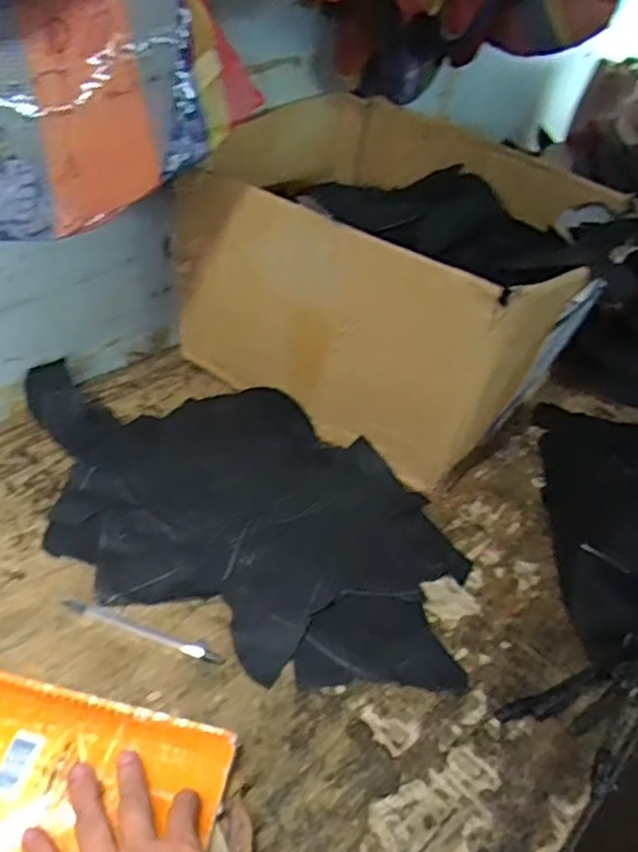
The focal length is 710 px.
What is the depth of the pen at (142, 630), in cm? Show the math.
Edges: (65, 601), (223, 662)
Actual span across the view: about 13.3 cm
Apparent span = sqrt((223 - 65)^2 + (662 - 601)^2) = 169 px
Distance = focal length * actual span / apparent span = 710 * 13.3 / 169 = 55.9 cm
